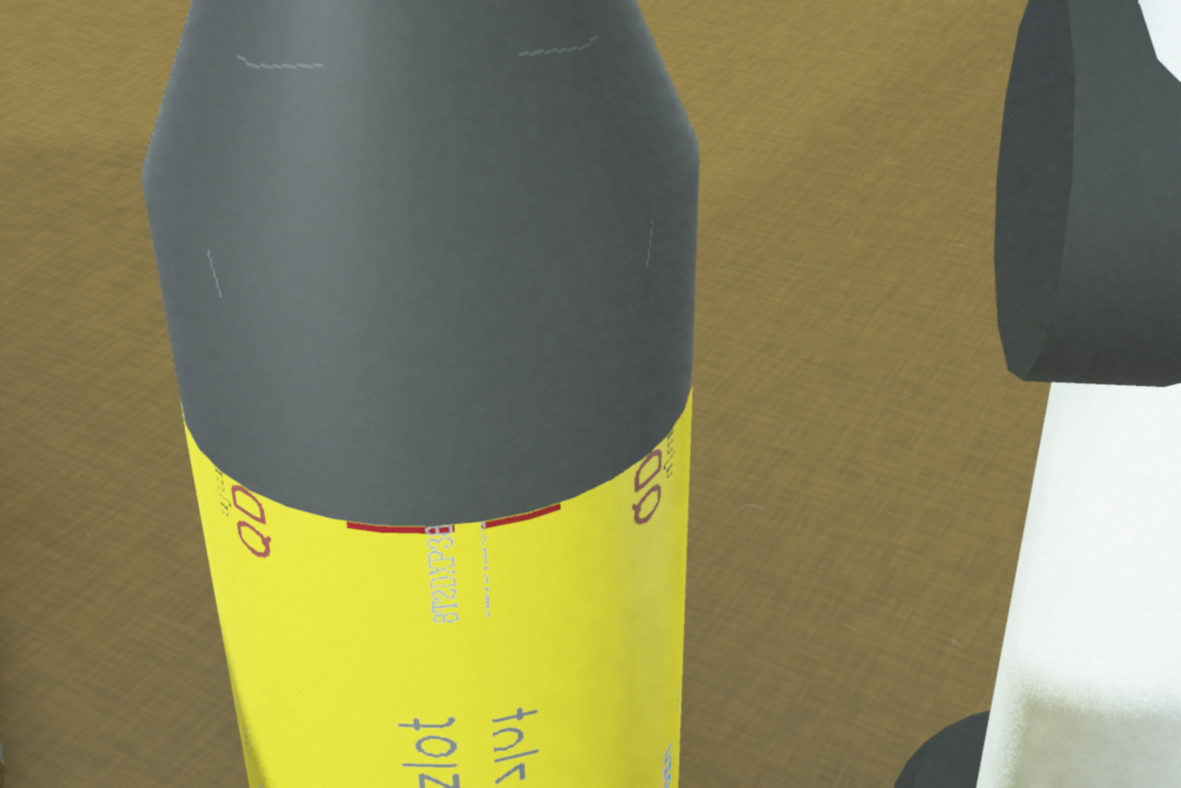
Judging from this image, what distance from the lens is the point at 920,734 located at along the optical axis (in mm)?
383

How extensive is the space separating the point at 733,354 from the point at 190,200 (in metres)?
0.34

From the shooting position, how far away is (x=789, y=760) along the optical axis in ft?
1.24

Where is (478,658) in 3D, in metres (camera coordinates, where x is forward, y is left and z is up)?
(0.225, 0.016, -0.037)

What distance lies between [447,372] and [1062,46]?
95 millimetres

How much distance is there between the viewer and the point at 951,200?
61.1 cm

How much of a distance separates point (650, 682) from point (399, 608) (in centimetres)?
5.0

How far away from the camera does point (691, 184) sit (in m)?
0.21

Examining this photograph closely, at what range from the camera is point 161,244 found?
208mm

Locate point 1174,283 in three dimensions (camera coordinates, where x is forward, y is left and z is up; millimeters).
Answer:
(212, -77, 14)

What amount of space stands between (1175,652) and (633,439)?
102mm

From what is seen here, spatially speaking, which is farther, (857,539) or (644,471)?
(857,539)

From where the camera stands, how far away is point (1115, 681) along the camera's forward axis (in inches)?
10.39

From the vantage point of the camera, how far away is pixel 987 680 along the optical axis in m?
0.40

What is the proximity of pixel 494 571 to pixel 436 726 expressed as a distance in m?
0.03

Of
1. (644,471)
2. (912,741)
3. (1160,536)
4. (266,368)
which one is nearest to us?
(266,368)

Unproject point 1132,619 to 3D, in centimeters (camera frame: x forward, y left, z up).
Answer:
(25.6, -8.6, -3.6)

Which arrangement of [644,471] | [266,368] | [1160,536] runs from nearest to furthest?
[266,368]
[644,471]
[1160,536]

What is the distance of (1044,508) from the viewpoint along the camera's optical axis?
265 millimetres

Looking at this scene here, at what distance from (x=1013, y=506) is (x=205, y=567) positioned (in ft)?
0.74

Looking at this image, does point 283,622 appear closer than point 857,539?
Yes

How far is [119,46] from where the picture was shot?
74.2 cm
